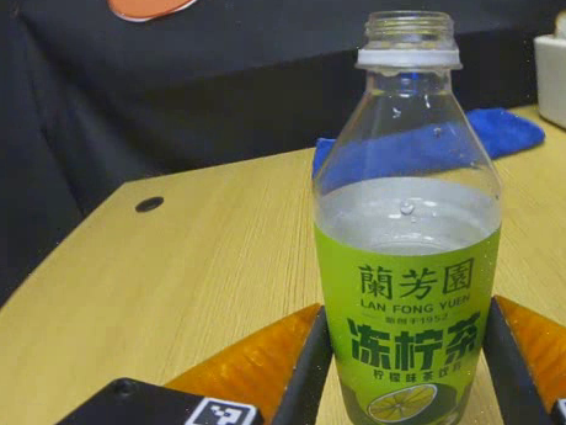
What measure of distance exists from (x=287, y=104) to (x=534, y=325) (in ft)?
1.96

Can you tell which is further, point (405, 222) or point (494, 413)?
point (494, 413)

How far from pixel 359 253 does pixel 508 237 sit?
0.27 metres

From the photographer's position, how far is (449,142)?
10.0cm

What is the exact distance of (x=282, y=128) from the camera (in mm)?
674

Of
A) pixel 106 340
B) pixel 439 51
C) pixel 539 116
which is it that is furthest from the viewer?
pixel 539 116

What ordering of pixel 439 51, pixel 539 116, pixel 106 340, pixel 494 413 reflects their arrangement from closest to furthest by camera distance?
pixel 439 51 < pixel 494 413 < pixel 106 340 < pixel 539 116

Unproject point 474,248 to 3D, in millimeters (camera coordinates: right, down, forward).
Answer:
(51, 13, 99)

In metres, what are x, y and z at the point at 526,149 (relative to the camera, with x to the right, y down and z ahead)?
(0.317, -0.087, 0.440)

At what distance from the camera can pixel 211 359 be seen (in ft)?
0.40

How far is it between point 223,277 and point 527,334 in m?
0.32

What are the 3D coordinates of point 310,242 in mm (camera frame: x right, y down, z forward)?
(28, 35, 412)

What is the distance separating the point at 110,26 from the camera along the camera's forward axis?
64.1 cm

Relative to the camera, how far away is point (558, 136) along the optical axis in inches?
17.55

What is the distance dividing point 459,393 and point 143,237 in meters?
0.48

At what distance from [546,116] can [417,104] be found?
0.54m

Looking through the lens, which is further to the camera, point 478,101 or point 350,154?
point 478,101

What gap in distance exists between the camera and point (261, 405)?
0.314 ft

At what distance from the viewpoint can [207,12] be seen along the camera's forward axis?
0.59m

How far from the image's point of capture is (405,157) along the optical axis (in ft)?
0.33

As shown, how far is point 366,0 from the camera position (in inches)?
20.25

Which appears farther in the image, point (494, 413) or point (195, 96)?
point (195, 96)

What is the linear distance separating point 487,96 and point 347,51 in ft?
0.82
